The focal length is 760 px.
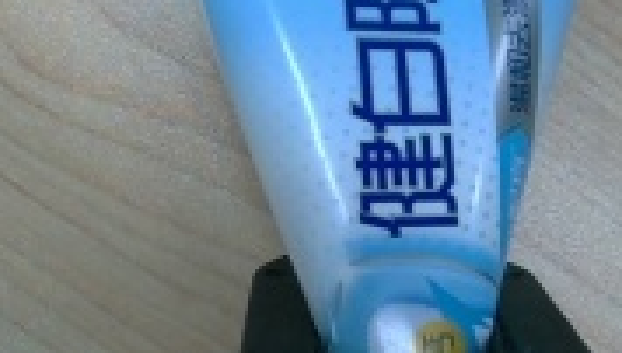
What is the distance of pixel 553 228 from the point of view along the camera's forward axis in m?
0.125

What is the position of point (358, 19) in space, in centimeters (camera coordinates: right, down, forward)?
(0.5, -1.6, 8.0)

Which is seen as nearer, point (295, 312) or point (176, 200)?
point (295, 312)

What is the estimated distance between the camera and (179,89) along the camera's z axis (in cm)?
12.6

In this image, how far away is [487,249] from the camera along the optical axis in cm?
7.9

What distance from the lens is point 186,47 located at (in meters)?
0.127

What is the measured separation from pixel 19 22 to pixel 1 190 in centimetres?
2.7

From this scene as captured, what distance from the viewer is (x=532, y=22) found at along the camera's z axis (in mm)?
83

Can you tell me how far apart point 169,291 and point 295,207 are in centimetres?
5.3

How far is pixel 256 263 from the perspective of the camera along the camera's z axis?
0.409 feet

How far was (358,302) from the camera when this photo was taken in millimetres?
76

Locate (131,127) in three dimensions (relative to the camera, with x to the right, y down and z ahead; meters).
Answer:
(-0.029, -0.008, 0.126)

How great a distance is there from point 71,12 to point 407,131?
72 mm

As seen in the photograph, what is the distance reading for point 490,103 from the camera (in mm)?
80

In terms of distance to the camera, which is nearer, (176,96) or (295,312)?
(295,312)

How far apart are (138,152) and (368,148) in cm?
5.9

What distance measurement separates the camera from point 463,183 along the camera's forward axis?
0.258ft

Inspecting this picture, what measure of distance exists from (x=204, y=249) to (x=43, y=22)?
4.5 cm

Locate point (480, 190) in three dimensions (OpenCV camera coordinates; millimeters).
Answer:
(18, 2, 79)
